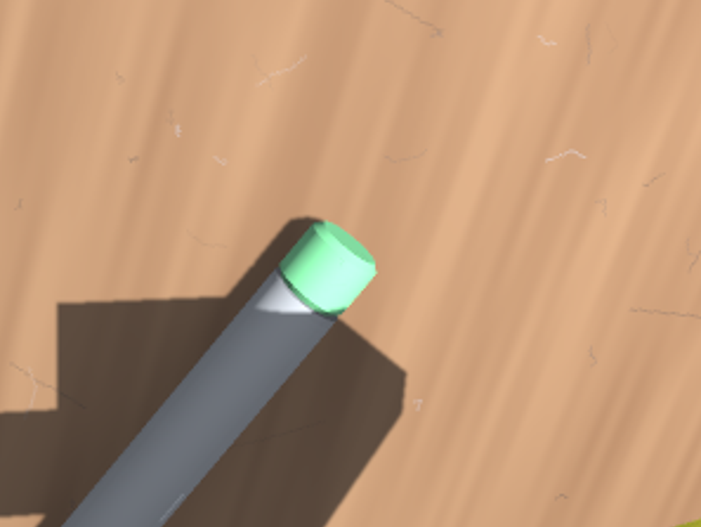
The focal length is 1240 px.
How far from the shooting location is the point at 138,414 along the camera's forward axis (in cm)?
17.0

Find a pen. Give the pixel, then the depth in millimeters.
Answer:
[187,436], 161 millimeters

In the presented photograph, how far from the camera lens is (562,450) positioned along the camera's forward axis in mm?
185

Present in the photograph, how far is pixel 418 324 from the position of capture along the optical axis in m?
0.172

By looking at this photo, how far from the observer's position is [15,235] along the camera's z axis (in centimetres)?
15.7

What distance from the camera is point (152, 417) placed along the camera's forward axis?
17.1cm

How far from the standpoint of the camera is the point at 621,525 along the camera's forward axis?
193 millimetres
